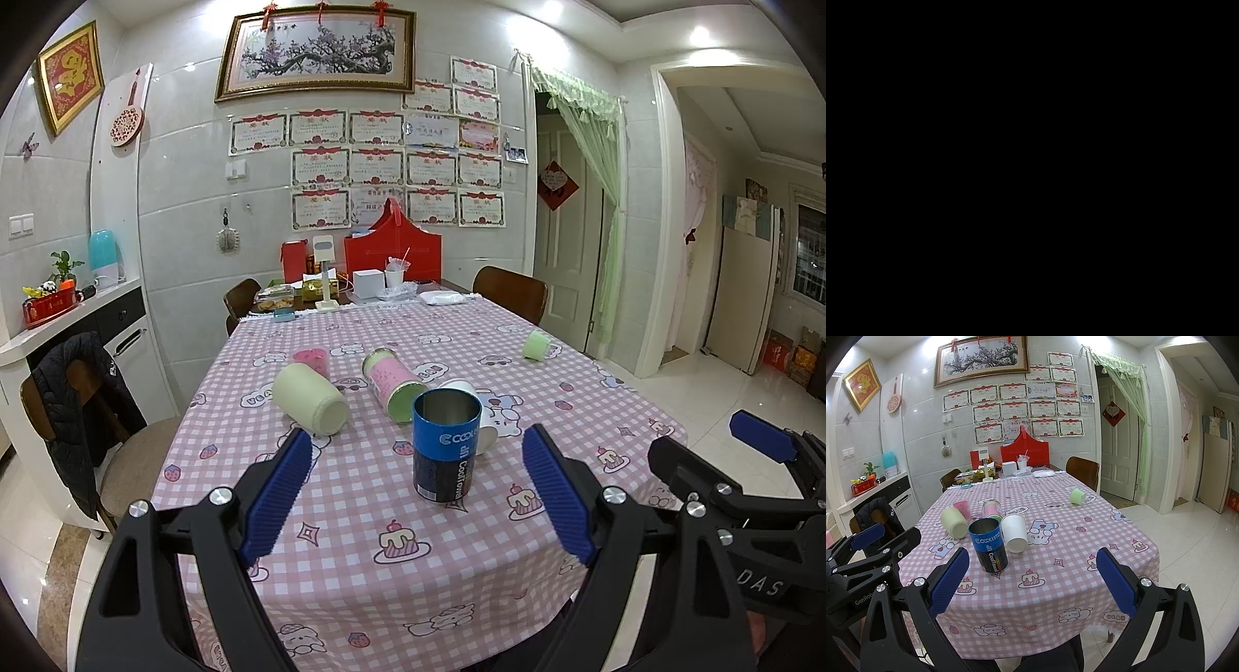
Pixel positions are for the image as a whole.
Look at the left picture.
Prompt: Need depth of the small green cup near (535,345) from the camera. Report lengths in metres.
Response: 0.619

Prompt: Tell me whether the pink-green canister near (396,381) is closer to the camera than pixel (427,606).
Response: No

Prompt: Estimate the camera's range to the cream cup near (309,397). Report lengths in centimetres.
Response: 39.9

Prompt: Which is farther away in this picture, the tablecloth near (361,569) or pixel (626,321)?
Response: pixel (626,321)

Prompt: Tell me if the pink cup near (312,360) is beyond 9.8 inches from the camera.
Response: Yes

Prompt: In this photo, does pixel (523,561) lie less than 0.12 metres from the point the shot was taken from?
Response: No

